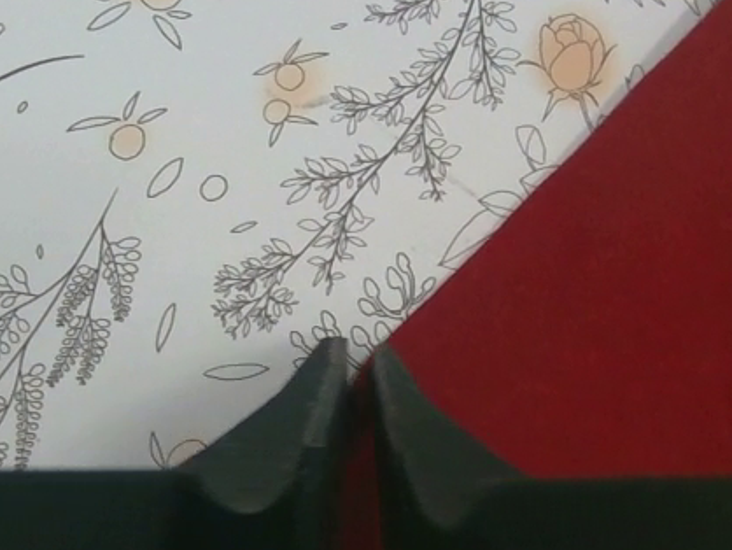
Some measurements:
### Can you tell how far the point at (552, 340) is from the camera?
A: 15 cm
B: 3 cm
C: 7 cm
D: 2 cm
A

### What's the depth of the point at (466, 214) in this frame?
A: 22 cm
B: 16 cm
B

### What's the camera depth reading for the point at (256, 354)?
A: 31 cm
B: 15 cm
B

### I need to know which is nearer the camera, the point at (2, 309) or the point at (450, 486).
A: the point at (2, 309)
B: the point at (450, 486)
B

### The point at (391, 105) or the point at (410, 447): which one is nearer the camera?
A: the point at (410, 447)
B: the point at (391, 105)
A

